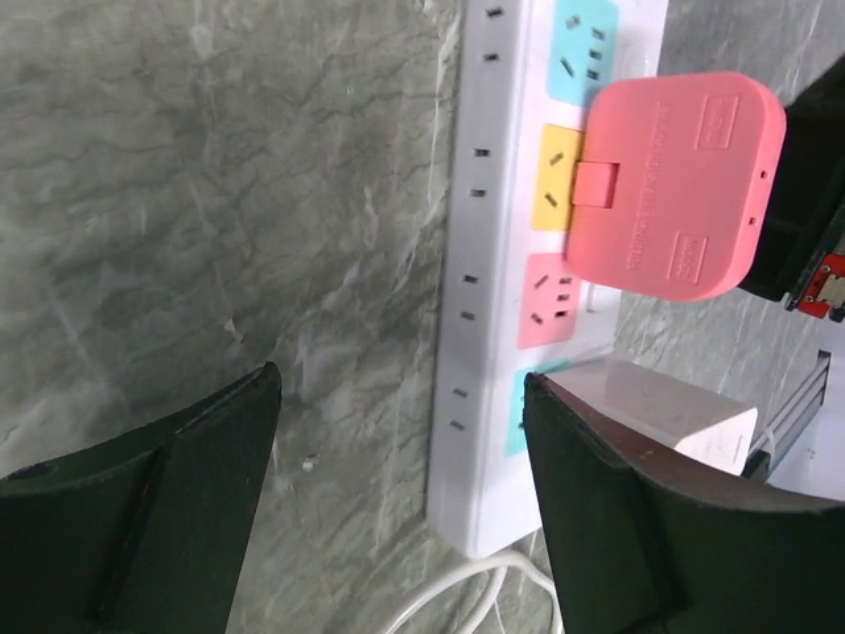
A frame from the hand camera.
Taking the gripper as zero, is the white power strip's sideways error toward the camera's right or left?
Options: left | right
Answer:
right
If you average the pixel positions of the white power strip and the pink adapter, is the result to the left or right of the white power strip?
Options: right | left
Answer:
right
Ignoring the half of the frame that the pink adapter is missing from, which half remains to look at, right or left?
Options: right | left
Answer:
right
